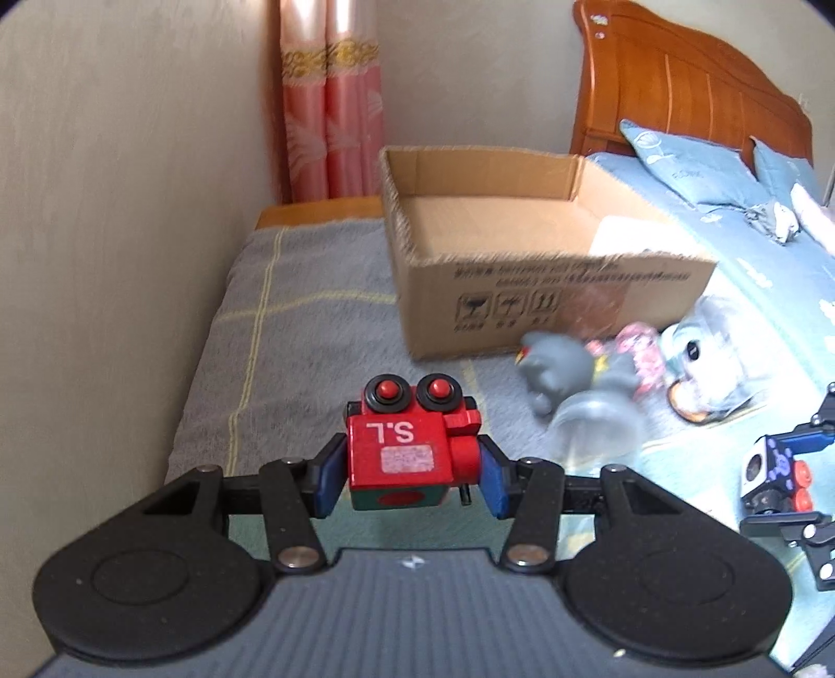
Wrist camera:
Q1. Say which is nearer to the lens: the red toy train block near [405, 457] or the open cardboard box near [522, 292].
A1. The red toy train block

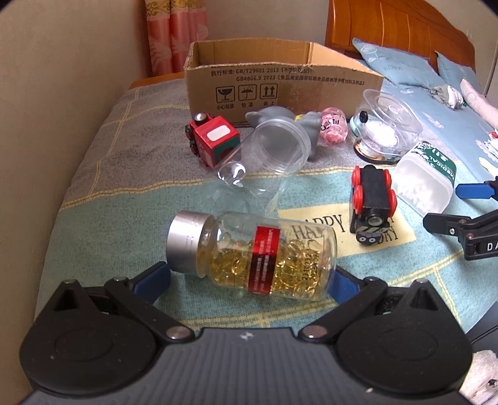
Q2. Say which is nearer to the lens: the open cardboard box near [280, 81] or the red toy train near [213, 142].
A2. The red toy train

